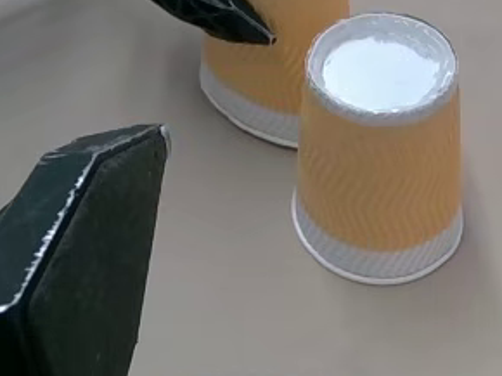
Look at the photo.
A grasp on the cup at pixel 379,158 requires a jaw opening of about 6 cm.
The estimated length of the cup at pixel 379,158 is 10 cm.
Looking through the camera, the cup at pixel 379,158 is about 23 cm away.
